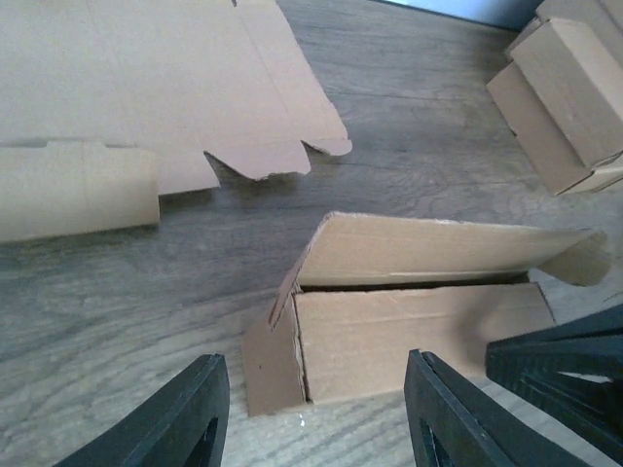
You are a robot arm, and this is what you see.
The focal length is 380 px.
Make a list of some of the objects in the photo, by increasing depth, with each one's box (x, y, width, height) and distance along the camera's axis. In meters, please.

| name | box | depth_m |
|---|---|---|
| flattened cardboard sheet | [296, 284, 259, 120] | 0.180 |
| open cardboard box | [242, 213, 368, 202] | 0.197 |
| flattened cardboard sheet | [0, 142, 160, 99] | 0.211 |
| flattened cardboard sheet | [0, 0, 350, 194] | 0.318 |
| flattened cardboard sheet | [511, 18, 112, 150] | 0.435 |
| folded cardboard box | [487, 62, 136, 133] | 0.470 |

